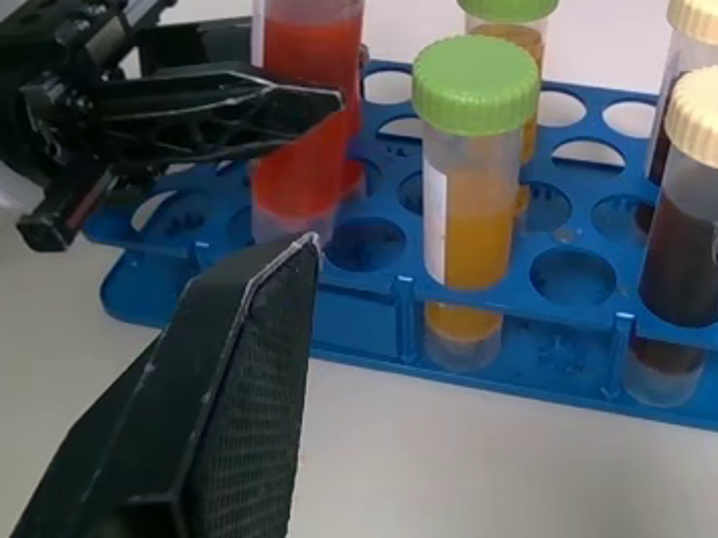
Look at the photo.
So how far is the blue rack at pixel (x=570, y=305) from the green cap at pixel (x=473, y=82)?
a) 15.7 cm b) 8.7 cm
b

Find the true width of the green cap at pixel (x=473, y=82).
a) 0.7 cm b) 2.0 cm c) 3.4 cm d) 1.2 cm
c

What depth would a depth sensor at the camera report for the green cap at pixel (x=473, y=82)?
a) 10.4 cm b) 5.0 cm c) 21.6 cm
c

